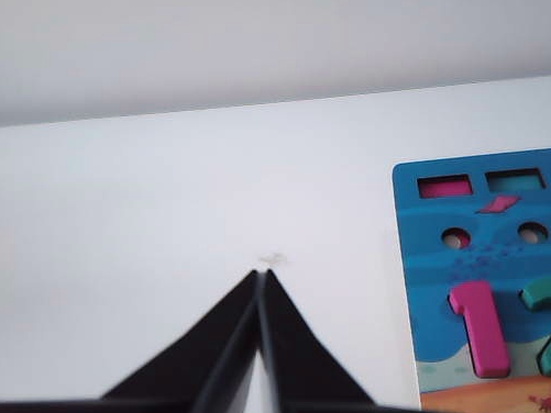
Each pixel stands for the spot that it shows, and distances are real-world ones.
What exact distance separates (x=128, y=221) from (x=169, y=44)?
9.08 inches

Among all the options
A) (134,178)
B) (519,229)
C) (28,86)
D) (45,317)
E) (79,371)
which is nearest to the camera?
(519,229)

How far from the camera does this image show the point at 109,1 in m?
0.517

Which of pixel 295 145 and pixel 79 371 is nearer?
pixel 79 371

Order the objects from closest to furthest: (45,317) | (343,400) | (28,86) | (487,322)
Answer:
1. (343,400)
2. (487,322)
3. (45,317)
4. (28,86)

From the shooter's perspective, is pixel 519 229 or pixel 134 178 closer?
pixel 519 229

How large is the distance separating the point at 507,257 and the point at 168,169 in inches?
12.68

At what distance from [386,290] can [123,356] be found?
0.152 metres

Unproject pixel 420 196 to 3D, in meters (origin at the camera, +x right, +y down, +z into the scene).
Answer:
(0.074, -0.005, 0.253)

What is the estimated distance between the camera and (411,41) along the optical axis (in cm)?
51.0

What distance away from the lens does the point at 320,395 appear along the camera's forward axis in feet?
0.216

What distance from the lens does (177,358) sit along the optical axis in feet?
0.250

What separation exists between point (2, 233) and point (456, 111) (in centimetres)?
41.9

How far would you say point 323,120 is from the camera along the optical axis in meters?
0.503

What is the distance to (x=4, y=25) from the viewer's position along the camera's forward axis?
54.0 cm

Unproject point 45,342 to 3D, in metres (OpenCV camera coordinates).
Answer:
(-0.136, 0.080, 0.299)

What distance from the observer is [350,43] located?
1.701ft

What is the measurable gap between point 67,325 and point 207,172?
0.184m

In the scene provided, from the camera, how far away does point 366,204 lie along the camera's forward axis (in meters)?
0.366

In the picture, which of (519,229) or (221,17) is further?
(221,17)

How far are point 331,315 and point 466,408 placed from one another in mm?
102

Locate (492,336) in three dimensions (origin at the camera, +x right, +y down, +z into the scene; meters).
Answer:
(0.084, 0.051, 0.192)

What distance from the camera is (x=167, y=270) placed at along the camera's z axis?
337 mm
